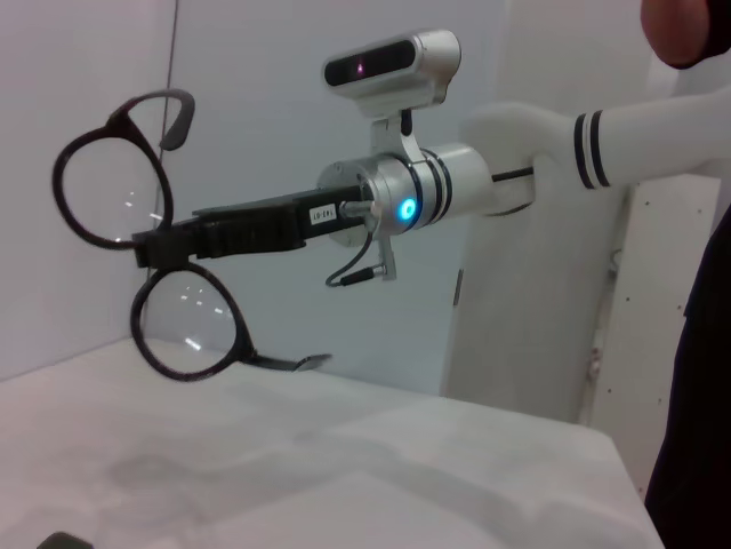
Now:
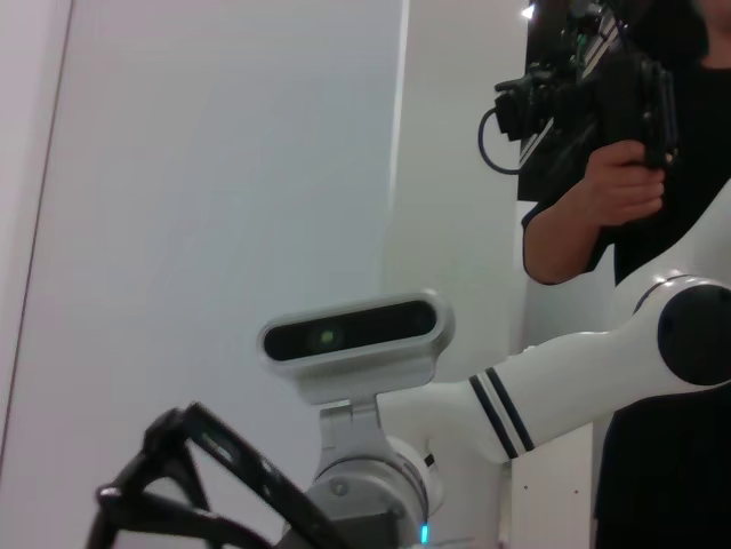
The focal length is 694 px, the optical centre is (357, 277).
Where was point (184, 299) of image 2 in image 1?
[305, 85]
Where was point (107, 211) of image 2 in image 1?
out of view
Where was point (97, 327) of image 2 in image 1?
[229, 108]
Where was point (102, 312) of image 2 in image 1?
[233, 95]
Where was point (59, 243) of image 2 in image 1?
[195, 26]
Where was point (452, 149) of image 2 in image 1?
out of view
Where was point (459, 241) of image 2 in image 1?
[591, 44]
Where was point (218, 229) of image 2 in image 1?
[337, 16]
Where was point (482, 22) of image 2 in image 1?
out of view
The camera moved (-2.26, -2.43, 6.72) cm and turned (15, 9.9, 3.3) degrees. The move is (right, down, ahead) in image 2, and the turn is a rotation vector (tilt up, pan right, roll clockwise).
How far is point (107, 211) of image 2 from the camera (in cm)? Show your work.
In image 1: out of view, so can't triangulate
Depth: about 75.4 cm
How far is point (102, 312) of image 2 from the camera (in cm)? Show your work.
In image 1: (233, 95)
Lens distortion: small
Without the rotation = (233, 95) rotated by (-15, -9.9, -3.3) degrees = (104, 288)
Disparity in y = 288 - 312 = -24 px
Pixels from centre = 288 - 277 = 11 px
Depth = (focal length * move down - pixels from centre * move ahead) / disparity = (694 * (-2.43) - 11 * 6.72) / (-24) = (-1686.42 - 73.92) / (-24) = -1760.34 / (-24) = 73.3 cm
